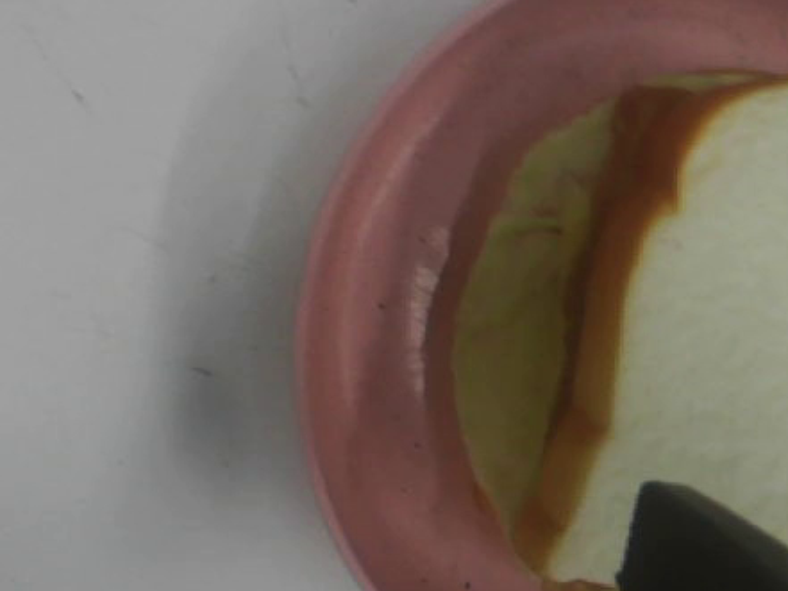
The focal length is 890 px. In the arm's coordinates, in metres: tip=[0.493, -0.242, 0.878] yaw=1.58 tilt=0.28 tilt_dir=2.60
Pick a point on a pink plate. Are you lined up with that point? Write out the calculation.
Pink plate: pixel (619, 18)
Spot straight below the gripper: (219, 376)
Offset right in the picture ≈ 0.106 m
Offset up in the picture ≈ 0.097 m
Picture right, in the arm's axes = (cos(yaw), sin(yaw)) = (cos(1.58), sin(1.58)) = (-0.009, 1.000)
Picture up, in the arm's axes = (-sin(yaw), cos(yaw)) = (-1.000, -0.009)
Move = offset right × picture right + offset up × picture up = 0.106 × (-0.009, 1.000) + 0.097 × (-1.000, -0.009) = (-0.098, 0.105) m
Target = tip + move = (0.493, -0.242) + (-0.098, 0.105) = (0.395, -0.137) m
Length of the move = √((-0.098)² + 0.105²) = 0.144 m
Lined up (within 0.02 m)? 0.144 ≥ 0.02, so no
